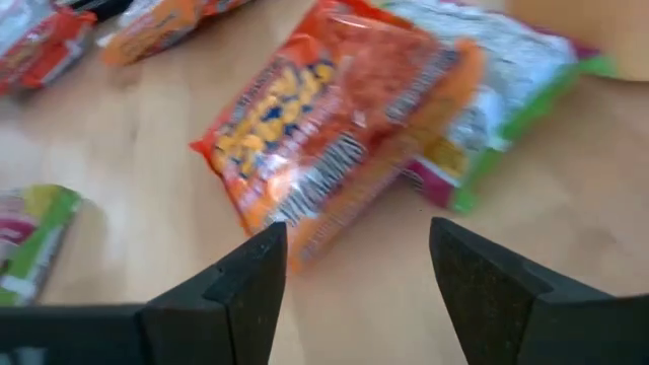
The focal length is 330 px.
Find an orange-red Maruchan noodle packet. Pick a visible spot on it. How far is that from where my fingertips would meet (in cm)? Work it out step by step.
Where the fingertips would meet: pixel (355, 238), depth ~ 10.9 cm
Orange-red Maruchan noodle packet: pixel (359, 91), depth ~ 14.7 cm
Forward = object depth - fingertip depth = 14.7 - 10.9 = 3.8 cm
Right of the fingertips ~ 0.6 cm
Down from the fingertips ~ -5.9 cm
Total distance = sqrt(forward**2 + right**2 + down**2) = sqrt(3.8**2 + 0.6**2 + (-5.9)**2) = 7.0 cm
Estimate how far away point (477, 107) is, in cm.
14.7
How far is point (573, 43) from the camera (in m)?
0.157
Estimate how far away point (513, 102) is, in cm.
14.6
